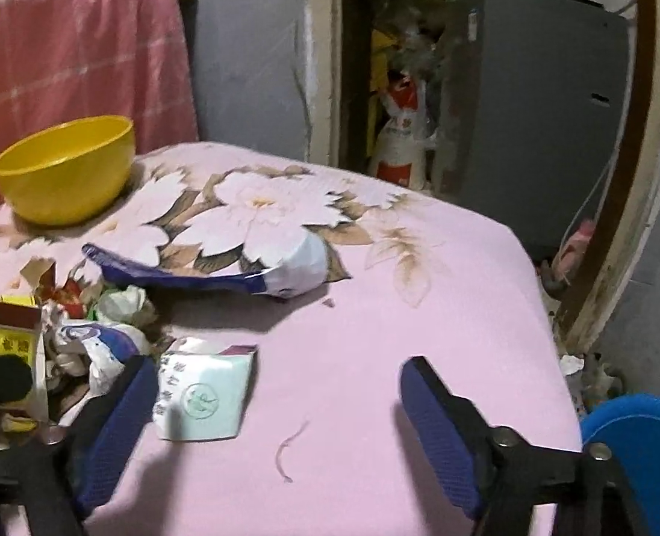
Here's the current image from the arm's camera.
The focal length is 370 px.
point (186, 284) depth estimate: 16.3 cm.
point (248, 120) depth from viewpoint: 65.3 cm.
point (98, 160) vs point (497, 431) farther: Point (98, 160).
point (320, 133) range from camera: 65.6 cm.
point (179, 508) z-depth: 10.0 cm.
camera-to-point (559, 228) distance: 101.5 cm.
